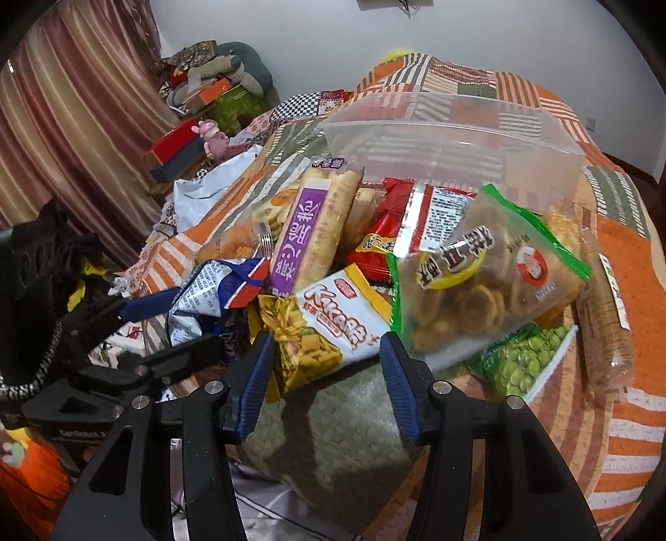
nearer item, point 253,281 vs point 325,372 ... point 325,372
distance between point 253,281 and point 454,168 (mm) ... 191
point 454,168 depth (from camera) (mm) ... 194
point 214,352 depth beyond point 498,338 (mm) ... 25
